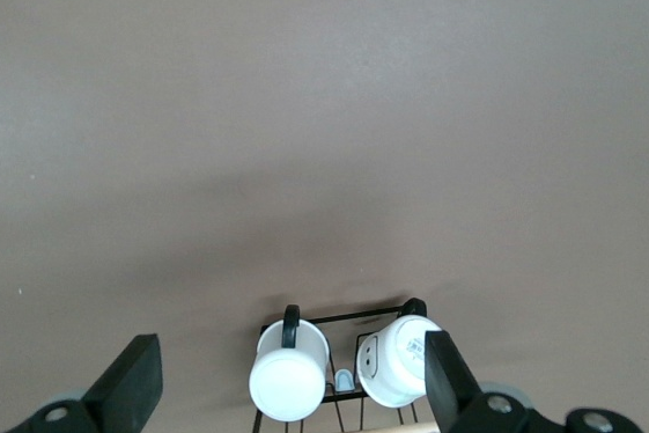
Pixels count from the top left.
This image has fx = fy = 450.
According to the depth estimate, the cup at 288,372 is 19 in from the camera.
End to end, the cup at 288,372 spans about 4 in.
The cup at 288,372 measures 3 in across.
